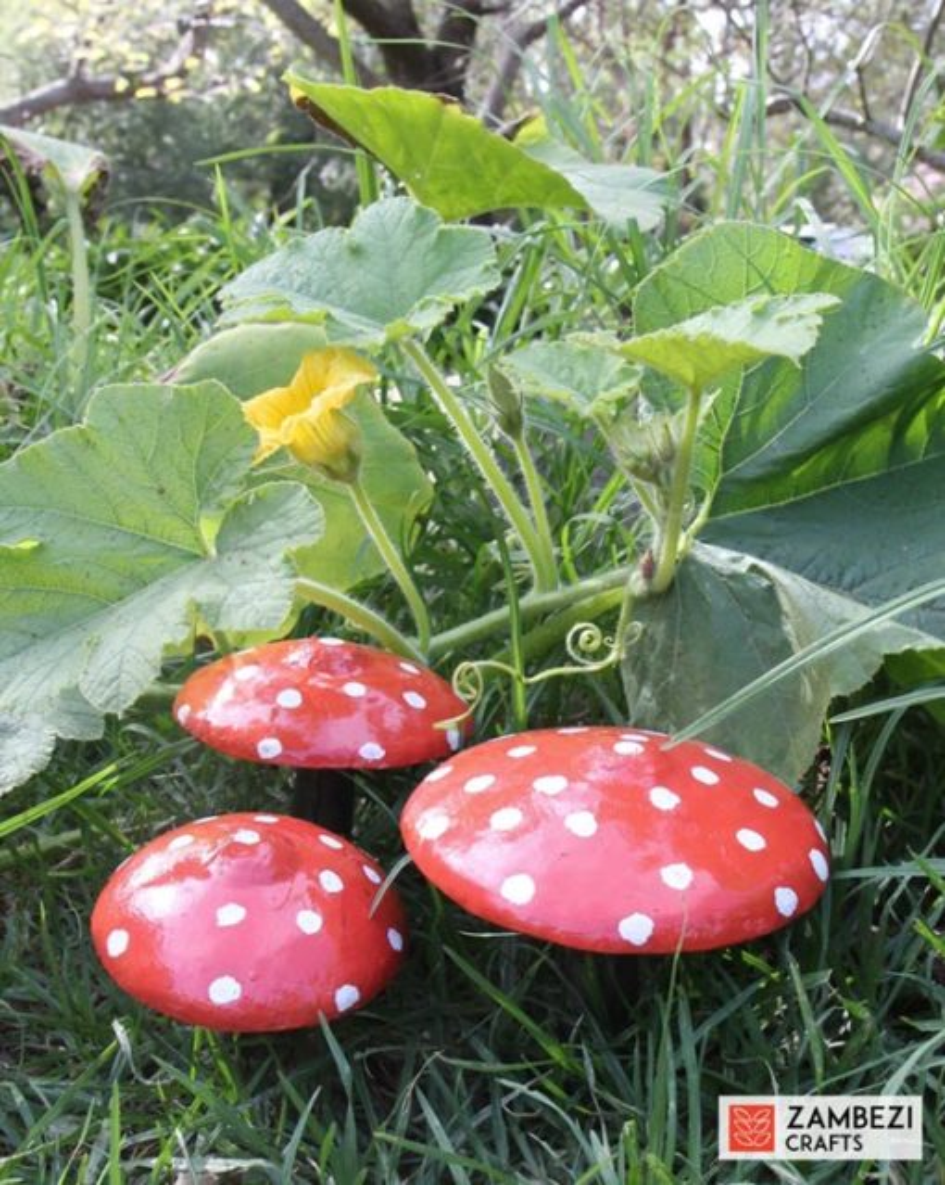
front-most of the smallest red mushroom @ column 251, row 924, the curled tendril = the smallest red mushroom
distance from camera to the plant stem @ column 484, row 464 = 1081 mm
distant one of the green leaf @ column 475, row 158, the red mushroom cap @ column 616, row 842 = the green leaf
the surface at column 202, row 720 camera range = 1023 mm
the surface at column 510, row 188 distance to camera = 1144 mm
